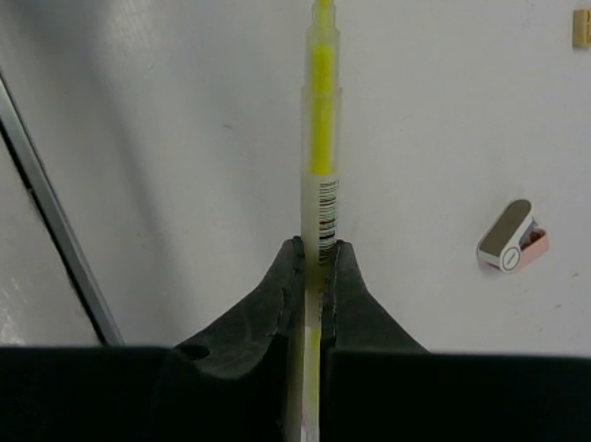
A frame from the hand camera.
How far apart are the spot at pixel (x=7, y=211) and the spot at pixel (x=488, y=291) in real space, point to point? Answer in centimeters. It comes to 38 centimeters.
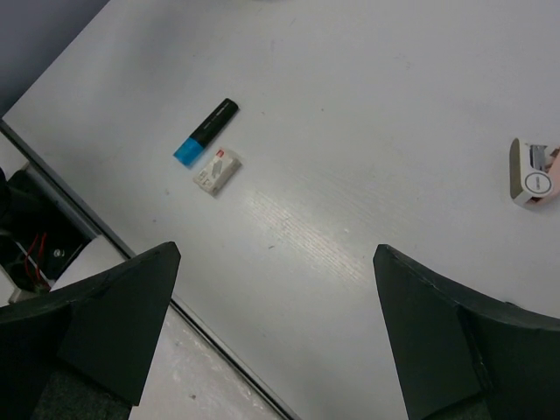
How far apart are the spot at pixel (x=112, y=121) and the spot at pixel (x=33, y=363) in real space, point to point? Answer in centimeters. It comes to 52 centimeters.
